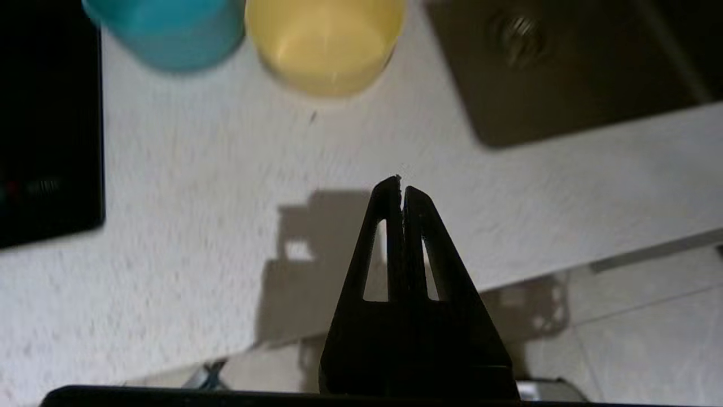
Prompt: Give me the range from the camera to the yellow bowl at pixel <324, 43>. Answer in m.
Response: ~0.339 m

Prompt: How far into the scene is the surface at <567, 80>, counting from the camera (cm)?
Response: ~33.7 cm

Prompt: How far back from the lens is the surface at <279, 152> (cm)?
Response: ~30.7 cm

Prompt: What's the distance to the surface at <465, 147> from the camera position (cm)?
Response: ~31.0 cm

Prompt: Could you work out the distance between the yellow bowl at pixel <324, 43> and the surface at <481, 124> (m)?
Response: ~0.161 m

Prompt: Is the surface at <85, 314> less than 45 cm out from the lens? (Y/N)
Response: Y

